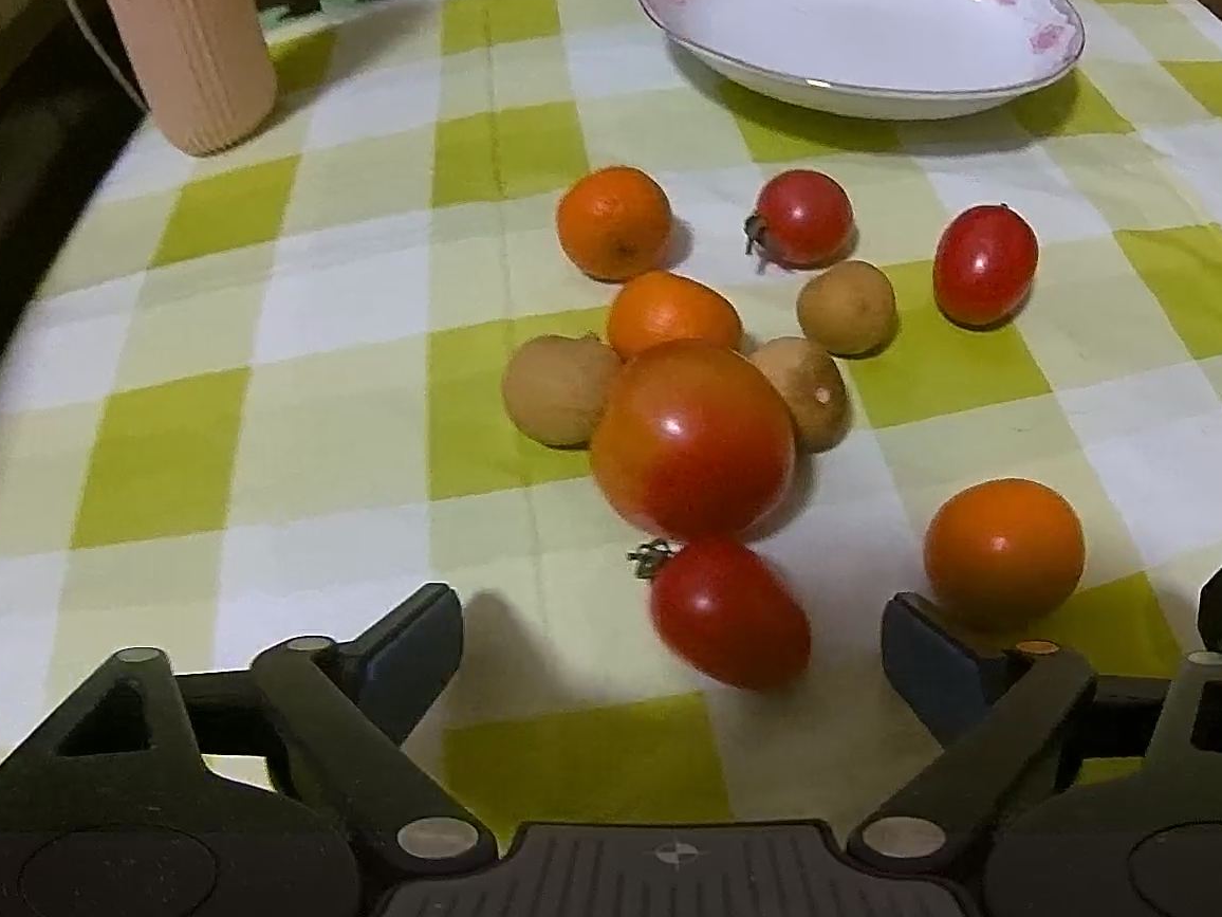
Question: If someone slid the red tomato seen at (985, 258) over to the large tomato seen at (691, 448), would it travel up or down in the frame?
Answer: down

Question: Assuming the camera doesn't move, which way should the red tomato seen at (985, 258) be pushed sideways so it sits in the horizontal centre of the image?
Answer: left

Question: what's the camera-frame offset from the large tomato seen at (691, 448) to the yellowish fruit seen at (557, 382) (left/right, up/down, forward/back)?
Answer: 30 millimeters to the left, 14 millimeters up, 29 millimeters forward

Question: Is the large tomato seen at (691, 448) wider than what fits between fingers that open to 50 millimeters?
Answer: no

